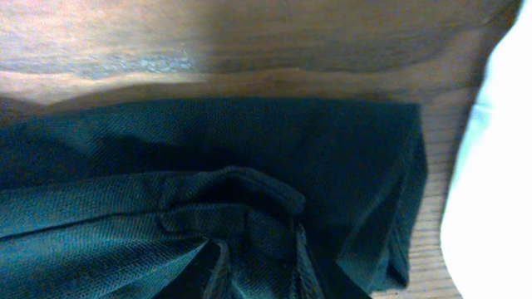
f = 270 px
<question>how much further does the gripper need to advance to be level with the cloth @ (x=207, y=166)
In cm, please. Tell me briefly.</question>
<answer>1.4 cm.</answer>
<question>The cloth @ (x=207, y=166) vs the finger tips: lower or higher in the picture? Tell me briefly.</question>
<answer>In the picture, the cloth @ (x=207, y=166) appears higher than the finger tips.</answer>
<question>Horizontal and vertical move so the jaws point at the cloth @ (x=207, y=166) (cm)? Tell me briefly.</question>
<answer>That's 2.0 cm left and 2.4 cm up.</answer>
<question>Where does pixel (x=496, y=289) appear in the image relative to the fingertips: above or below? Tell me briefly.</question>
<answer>In the image, pixel (x=496, y=289) is below the fingertips.</answer>
